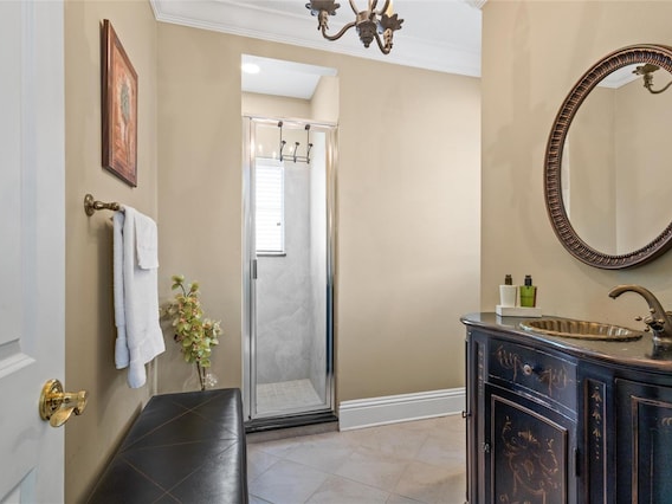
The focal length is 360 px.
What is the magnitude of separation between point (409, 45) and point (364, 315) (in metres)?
2.09

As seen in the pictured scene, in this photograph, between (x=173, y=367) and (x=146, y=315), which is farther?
(x=173, y=367)

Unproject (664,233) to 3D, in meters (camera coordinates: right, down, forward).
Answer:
(1.08, -0.06, 1.16)

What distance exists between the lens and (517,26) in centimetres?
180

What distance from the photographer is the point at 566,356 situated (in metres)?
1.09

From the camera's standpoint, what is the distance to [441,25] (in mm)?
2579

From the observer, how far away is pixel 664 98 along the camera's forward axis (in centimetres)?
120

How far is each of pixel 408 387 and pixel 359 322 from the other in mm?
671

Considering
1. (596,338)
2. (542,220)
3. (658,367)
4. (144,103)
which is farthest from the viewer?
(144,103)

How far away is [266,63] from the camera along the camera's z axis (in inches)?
103

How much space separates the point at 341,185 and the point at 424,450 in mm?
1918

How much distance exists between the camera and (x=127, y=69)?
165 centimetres

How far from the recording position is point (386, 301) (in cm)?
281

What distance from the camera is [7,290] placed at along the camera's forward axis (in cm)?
58

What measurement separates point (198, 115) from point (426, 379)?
2585 millimetres

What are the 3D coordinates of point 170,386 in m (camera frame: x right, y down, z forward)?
(-1.08, 0.88, 2.39)

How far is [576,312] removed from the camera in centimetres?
149

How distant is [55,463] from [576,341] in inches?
52.9

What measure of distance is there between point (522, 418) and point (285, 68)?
262cm

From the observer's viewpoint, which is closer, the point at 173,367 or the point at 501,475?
the point at 501,475

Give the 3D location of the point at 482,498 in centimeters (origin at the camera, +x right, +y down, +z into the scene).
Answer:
(59, 99, 145)

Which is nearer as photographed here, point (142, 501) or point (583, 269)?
point (142, 501)

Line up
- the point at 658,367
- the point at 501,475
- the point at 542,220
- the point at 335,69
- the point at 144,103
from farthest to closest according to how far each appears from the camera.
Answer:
1. the point at 335,69
2. the point at 144,103
3. the point at 542,220
4. the point at 501,475
5. the point at 658,367
